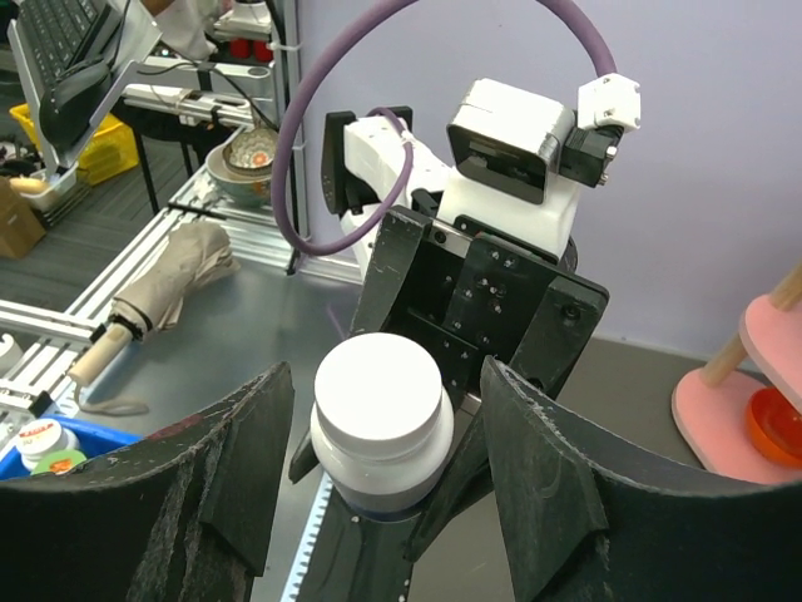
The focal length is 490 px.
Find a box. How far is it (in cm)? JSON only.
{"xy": [20, 228], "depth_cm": 190.0}
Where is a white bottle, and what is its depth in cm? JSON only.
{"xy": [382, 414], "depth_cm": 14.2}
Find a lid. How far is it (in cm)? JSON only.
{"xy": [377, 383], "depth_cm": 14.8}
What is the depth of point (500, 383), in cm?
12.7
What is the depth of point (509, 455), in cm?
11.4
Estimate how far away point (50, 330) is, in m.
0.697
